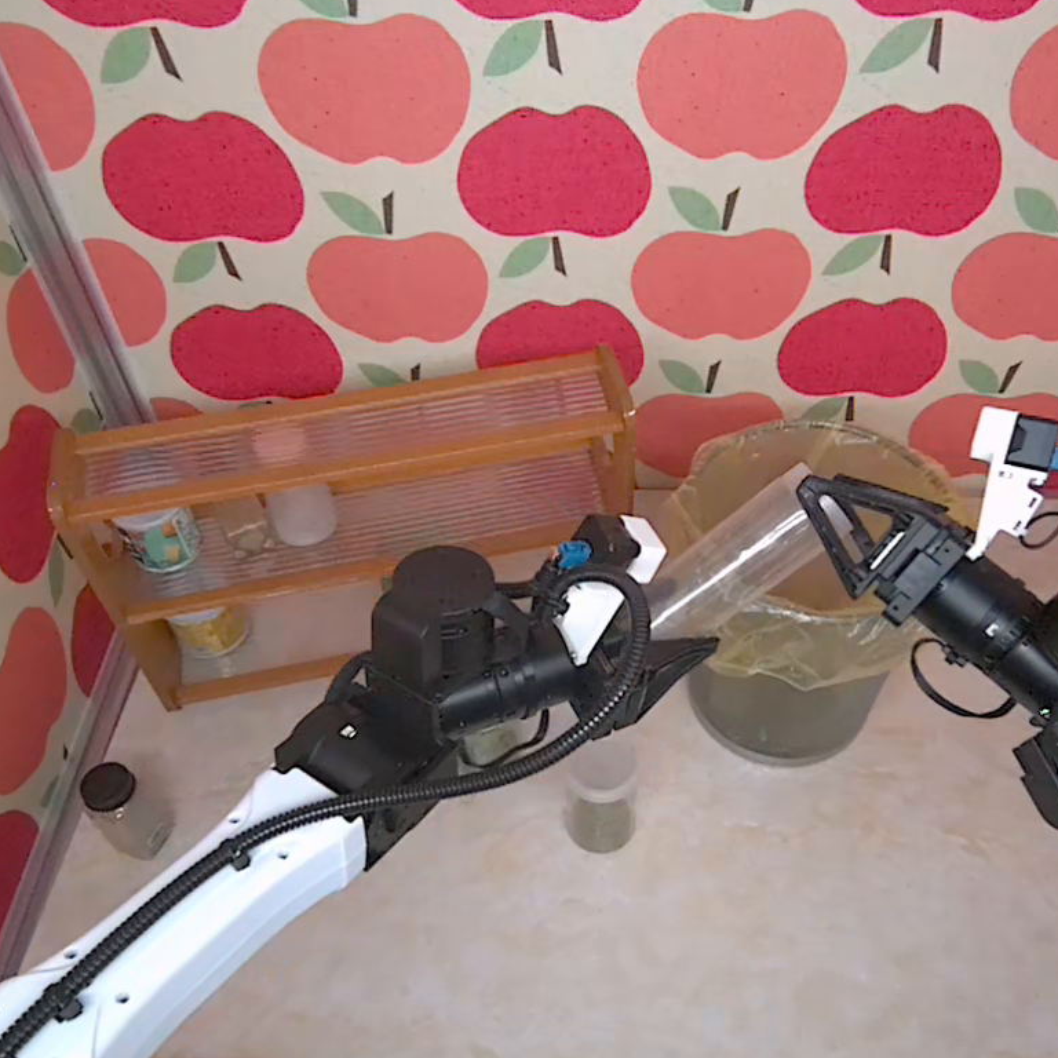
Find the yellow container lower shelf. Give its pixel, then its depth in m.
(208, 634), 1.038 m
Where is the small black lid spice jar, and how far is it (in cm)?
(142, 828), 91.0 cm
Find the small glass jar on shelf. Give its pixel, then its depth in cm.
(252, 547), 96.5 cm
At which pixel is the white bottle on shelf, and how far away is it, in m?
(305, 515), 0.969 m
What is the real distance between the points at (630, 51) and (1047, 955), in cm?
87.3
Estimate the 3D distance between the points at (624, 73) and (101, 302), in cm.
59.0
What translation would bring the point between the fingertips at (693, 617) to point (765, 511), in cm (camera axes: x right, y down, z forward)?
4.2, -7.0, -3.9
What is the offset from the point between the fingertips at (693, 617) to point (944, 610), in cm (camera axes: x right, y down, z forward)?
14.4, -0.6, -8.1
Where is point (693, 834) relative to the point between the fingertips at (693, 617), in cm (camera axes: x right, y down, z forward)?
2.6, 21.1, 25.9
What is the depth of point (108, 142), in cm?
93.3
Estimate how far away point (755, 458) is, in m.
0.919
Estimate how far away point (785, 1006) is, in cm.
85.4
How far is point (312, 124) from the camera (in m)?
0.932
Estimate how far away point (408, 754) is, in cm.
55.7
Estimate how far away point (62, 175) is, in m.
0.950
